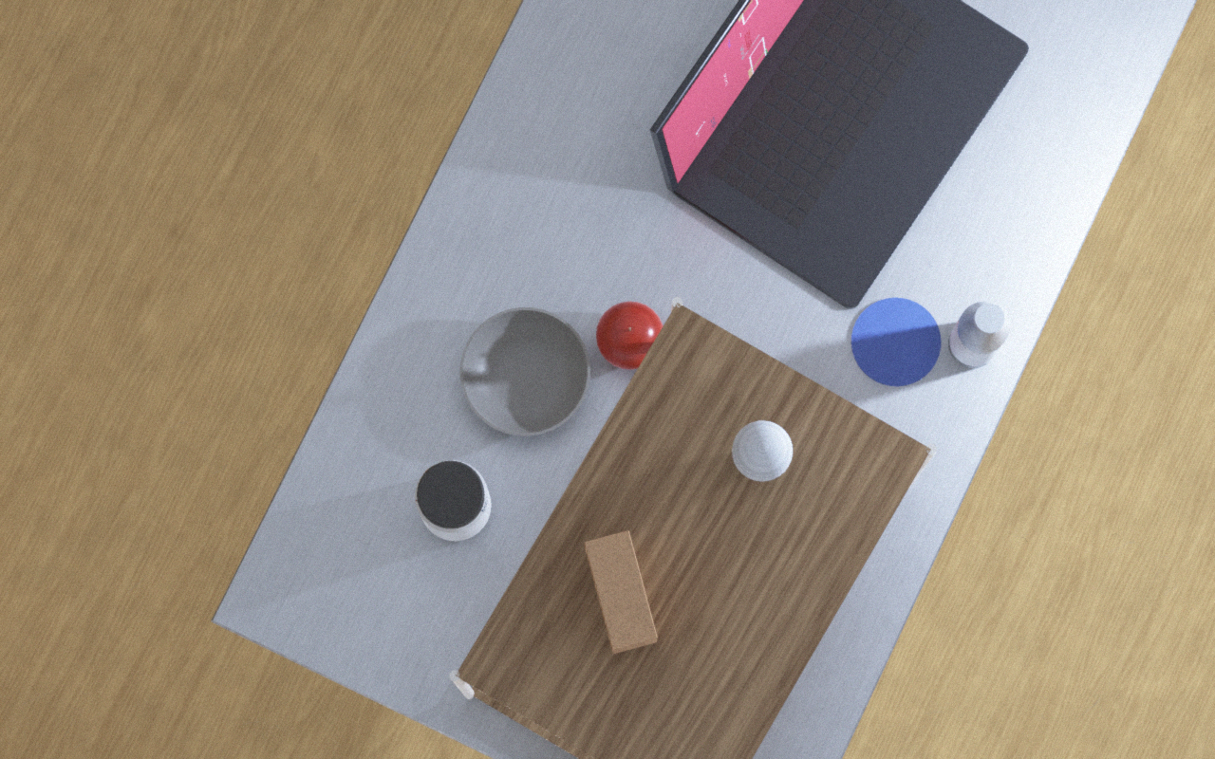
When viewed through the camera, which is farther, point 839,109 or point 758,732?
point 839,109

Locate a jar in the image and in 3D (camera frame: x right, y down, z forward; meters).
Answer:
[453, 500], at (-0.155, 0.121, 3.213)

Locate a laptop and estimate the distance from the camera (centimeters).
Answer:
[831,125], 336.8 centimeters

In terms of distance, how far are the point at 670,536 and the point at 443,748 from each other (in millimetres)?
1160

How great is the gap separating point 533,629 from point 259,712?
1181mm

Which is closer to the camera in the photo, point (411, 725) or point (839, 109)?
point (839, 109)

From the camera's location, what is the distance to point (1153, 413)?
416.0cm

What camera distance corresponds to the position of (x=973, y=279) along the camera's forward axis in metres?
3.354

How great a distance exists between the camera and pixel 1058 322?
417.9 centimetres

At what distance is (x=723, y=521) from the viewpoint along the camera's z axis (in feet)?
9.897

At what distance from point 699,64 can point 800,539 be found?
0.494m

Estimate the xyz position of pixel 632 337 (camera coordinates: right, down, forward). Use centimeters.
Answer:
(2.6, -4.3, 328.0)

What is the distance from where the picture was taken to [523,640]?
118.09 inches

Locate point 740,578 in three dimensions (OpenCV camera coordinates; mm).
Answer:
(125, 187, 3008)

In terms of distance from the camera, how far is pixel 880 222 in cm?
335.1

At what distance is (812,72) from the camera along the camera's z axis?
3376 mm

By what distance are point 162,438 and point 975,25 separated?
131.9cm

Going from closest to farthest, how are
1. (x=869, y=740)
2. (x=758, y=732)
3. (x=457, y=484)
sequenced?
(x=758, y=732), (x=457, y=484), (x=869, y=740)

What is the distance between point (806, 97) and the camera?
11.061 ft
